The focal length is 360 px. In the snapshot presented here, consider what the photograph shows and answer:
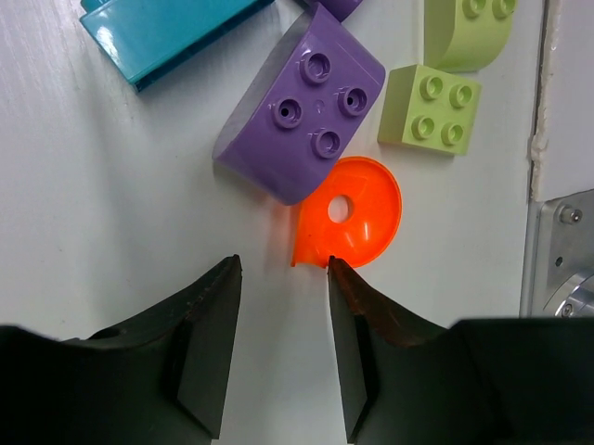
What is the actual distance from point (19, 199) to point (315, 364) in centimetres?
14.3

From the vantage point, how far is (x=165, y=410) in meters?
0.070

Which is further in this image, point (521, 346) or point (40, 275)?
point (40, 275)

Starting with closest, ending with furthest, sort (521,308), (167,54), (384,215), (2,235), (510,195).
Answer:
(167,54)
(2,235)
(384,215)
(510,195)
(521,308)

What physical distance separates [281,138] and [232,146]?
0.050ft

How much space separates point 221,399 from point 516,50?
20.8 cm

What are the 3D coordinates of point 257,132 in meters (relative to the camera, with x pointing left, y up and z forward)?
(0.013, 0.027, 0.109)

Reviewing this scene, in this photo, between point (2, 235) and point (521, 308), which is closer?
point (2, 235)

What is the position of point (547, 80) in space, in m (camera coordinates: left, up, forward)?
(-0.128, 0.074, 0.187)

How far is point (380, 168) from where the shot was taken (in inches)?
6.22

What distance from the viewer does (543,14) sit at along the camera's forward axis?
184 mm

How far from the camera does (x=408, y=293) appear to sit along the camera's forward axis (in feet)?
0.637

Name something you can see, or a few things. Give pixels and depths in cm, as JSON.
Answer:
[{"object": "teal lego", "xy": [166, 27], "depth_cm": 10.0}, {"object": "purple rounded lego", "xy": [302, 116], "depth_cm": 10.8}, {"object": "flat orange round lego", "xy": [350, 214], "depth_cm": 16.5}, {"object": "table", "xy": [111, 185], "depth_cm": 13.1}]

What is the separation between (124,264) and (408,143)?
0.123 meters

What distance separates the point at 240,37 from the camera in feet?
0.442

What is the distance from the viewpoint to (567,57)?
0.187 meters

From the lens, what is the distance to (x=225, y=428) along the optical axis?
17.3cm

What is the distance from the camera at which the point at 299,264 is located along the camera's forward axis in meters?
0.166
